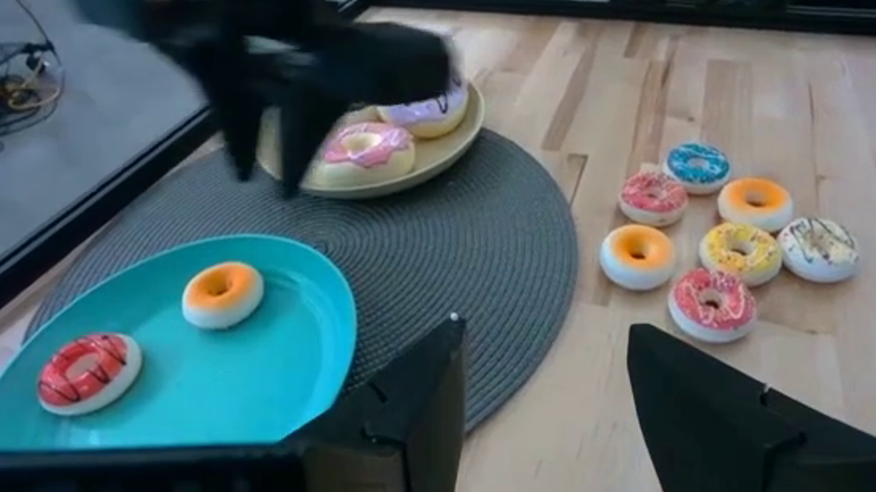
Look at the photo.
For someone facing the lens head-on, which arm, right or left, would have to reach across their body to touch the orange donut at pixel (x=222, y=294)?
left

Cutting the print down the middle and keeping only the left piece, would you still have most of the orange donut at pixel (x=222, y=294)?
yes

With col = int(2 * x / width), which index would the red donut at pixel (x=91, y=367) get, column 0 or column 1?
column 0

